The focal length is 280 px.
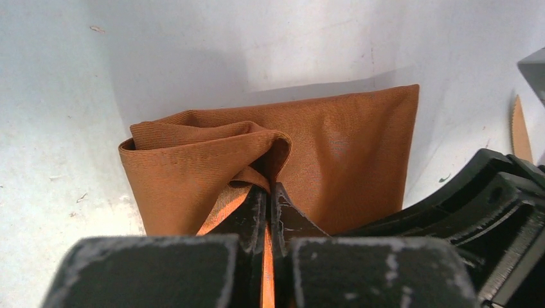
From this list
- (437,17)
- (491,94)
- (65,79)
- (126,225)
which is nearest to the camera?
(65,79)

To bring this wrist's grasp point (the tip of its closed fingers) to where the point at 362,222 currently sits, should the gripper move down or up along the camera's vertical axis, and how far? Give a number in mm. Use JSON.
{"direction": "down", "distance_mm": 27}

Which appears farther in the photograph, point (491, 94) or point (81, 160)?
point (491, 94)

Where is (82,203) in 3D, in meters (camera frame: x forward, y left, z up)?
(0.126, 0.088, -0.022)

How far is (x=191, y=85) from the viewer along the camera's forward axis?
0.413ft

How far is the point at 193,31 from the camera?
11.8 centimetres

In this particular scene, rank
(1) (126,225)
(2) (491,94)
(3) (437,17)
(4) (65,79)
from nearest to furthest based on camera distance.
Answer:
(4) (65,79), (1) (126,225), (3) (437,17), (2) (491,94)

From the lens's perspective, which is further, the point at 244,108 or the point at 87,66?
the point at 244,108

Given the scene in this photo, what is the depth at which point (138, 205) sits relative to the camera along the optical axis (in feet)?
0.425

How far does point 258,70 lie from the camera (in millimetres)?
135

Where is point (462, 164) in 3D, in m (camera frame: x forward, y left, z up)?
(0.224, -0.154, -0.008)

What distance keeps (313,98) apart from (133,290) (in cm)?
13.3

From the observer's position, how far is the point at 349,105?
15.4cm

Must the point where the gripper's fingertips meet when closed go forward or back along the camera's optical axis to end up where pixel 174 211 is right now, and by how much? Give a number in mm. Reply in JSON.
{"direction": "back", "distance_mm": 22}

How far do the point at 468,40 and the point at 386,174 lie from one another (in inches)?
4.11

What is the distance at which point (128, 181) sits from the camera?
130mm

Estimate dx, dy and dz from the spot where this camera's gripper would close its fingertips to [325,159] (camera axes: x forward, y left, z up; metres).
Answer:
(0.014, -0.032, 0.015)

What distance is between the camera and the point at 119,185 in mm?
130

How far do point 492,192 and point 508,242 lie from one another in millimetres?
20

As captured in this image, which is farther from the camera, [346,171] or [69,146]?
[346,171]

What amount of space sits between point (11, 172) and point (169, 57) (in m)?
0.080

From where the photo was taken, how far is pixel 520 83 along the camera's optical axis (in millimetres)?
214

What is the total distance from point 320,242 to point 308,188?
0.444 ft

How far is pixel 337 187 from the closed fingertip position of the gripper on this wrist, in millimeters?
49

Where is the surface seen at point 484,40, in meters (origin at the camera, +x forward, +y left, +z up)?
(0.184, -0.142, 0.078)

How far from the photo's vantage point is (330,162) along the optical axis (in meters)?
0.165
